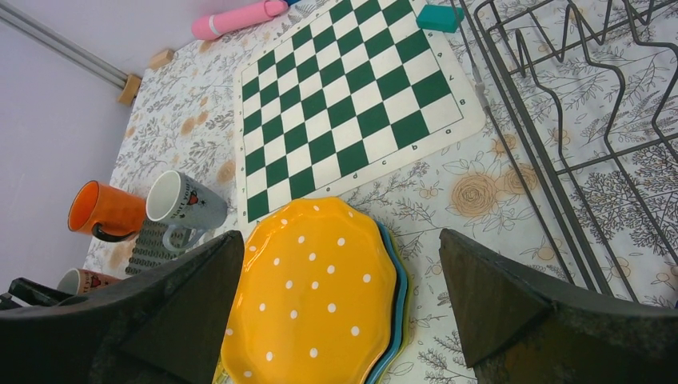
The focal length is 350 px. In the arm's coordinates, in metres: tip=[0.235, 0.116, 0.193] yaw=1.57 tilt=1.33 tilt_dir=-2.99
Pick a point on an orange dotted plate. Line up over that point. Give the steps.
Orange dotted plate: pixel (312, 296)
Spot straight below the gripper: (456, 293)
Gap right in the picture ≈ -0.121 m
Gap up in the picture ≈ 0.001 m
Picture right, in the arm's axes = (cos(yaw), sin(yaw)) = (cos(1.57), sin(1.57)) = (0.001, 1.000)
Picture up, in the arm's axes = (-sin(yaw), cos(yaw)) = (-1.000, 0.001)
Move = gap right × picture right + gap up × picture up = -0.121 × (0.001, 1.000) + 0.001 × (-1.000, 0.001) = (-0.001, -0.121) m
Target = tip + move = (0.235, 0.116) + (-0.001, -0.121) = (0.234, -0.005) m
Distance to move = √((-0.001)² + (-0.121)²) = 0.121 m
Lined up already (within 0.02 m)? 0.121 ≥ 0.02, so no
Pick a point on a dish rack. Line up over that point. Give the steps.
Dish rack: pixel (576, 119)
Spot straight below the gripper: (456, 293)
Gap right in the picture ≈ 0.121 m
Gap up in the picture ≈ 0.137 m
Picture right, in the arm's axes = (cos(yaw), sin(yaw)) = (cos(1.57), sin(1.57)) = (0.001, 1.000)
Picture up, in the arm's axes = (-sin(yaw), cos(yaw)) = (-1.000, 0.001)
Move = gap right × picture right + gap up × picture up = 0.121 × (0.001, 1.000) + 0.137 × (-1.000, 0.001) = (-0.137, 0.121) m
Target = tip + move = (0.235, 0.116) + (-0.137, 0.121) = (0.098, 0.237) m
Distance to move = √((-0.137)² + 0.121²) = 0.183 m
Lined up already (within 0.02 m)? 0.183 ≥ 0.02, so no
